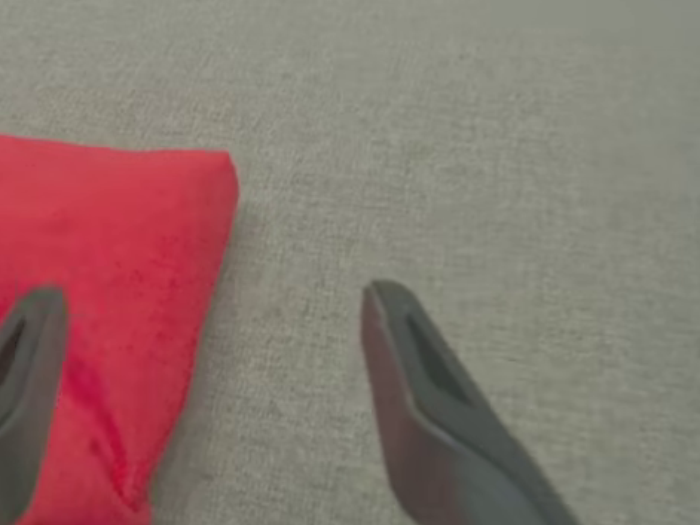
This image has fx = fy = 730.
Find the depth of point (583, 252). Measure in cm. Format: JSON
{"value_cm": 20.2}
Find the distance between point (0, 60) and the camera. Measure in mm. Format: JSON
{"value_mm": 272}
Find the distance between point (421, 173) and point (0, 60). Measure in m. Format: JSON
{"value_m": 0.179}
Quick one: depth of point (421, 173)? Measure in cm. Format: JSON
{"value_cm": 22.1}
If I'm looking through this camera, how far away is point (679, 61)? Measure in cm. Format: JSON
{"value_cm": 25.9}
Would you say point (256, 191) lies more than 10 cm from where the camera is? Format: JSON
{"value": true}
